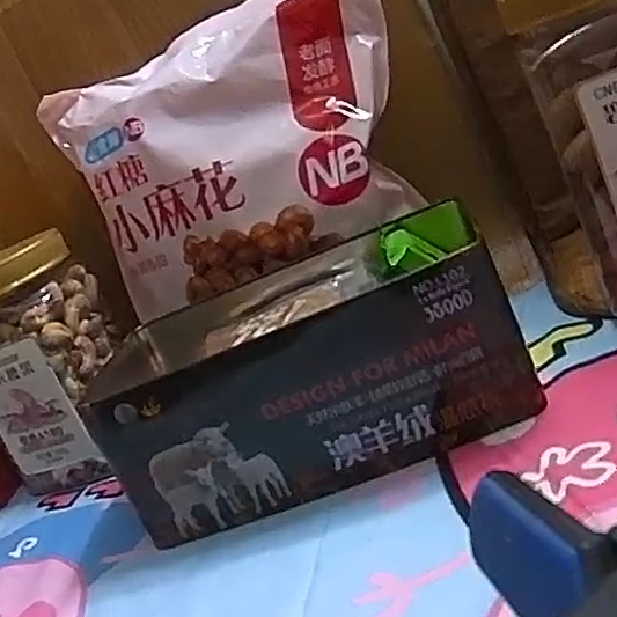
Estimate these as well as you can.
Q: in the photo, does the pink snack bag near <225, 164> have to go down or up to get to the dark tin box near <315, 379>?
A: down
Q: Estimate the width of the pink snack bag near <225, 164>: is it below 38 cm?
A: Yes.
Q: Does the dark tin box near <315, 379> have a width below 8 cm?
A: No.
